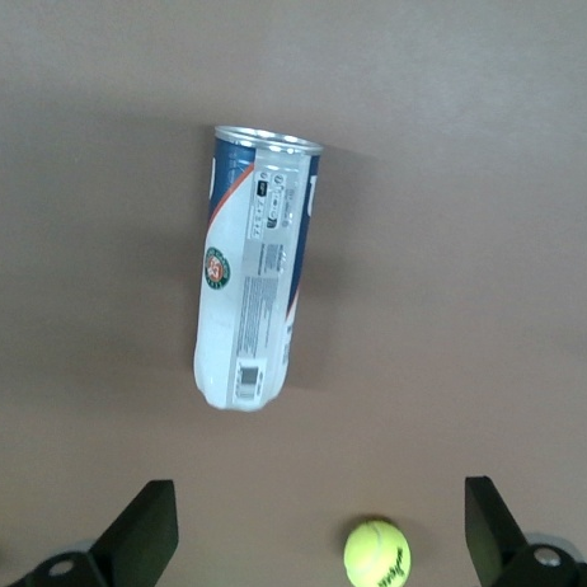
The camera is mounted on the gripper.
The forward offset of the can at [264, 170] from the gripper's fingertips along the approach axis is 17.0 cm.
The in-plane displacement between the gripper axis and the can at [264, 170] amounts to 4.5 cm to the left and 12.9 cm up.
From the end effector fingertips to the ball at [377, 552] it is 36.7 cm.
